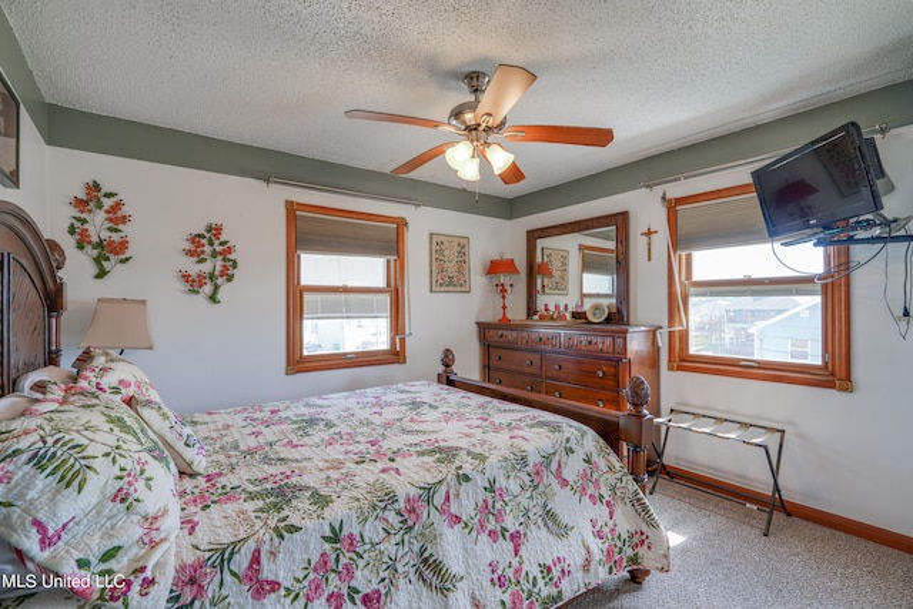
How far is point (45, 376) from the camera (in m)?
1.45
